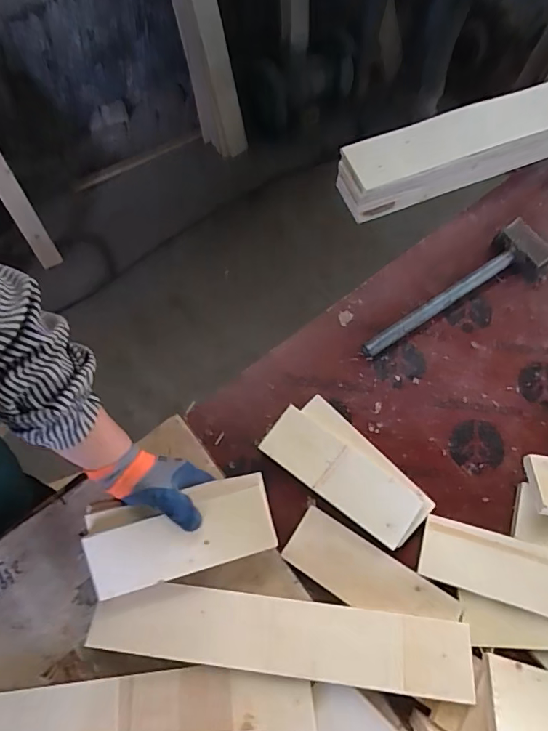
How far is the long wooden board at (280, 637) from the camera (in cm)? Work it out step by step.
Edge pixels: (95, 611), (472, 665)
Physical span ≈ 40.7 cm
Span in the image = √((472 - 95)² + (665 - 611)²) = 381 px
Focal length ≈ 470 px
Depth = focal length × physical span / span in the image = 470 × 40.7 / 381 = 50.2 cm
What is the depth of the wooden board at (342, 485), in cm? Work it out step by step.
Edge pixels: (277, 420), (416, 528)
Physical span ≈ 21.3 cm
Span in the image = √((416 - 277)² + (528 - 420)²) = 176 px
Depth = focal length × physical span / span in the image = 470 × 21.3 / 176 = 56.9 cm
